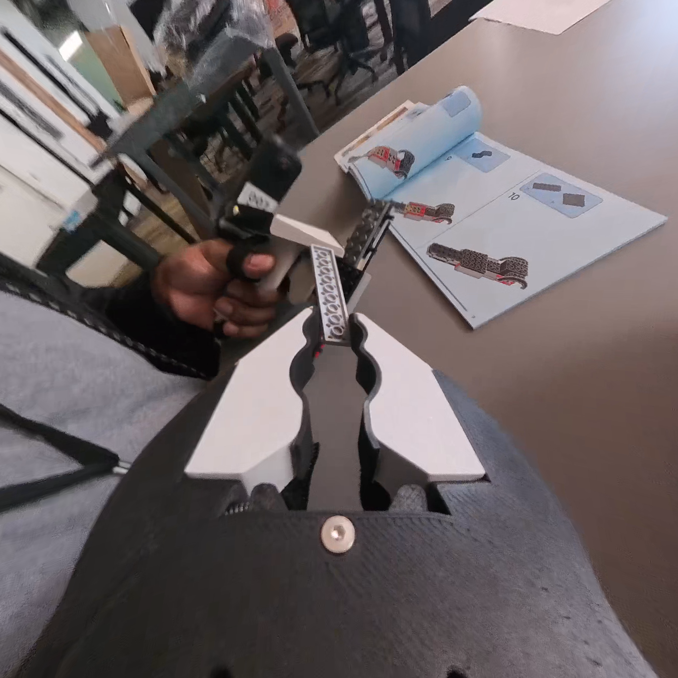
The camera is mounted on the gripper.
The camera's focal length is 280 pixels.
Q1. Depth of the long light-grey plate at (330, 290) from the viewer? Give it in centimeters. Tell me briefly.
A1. The long light-grey plate at (330, 290) sits about 16.1 cm away.

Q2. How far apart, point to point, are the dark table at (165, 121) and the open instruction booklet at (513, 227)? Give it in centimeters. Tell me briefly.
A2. My estimate is 186.4 cm.

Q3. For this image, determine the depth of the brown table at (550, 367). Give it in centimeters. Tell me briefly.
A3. 16.5 cm or so.

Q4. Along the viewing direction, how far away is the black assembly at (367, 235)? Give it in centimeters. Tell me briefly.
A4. Around 19.6 cm.

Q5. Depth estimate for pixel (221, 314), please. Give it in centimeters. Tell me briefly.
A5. That's 26.6 cm.

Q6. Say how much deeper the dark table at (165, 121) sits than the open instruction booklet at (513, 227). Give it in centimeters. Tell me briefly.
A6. by 120.6 cm

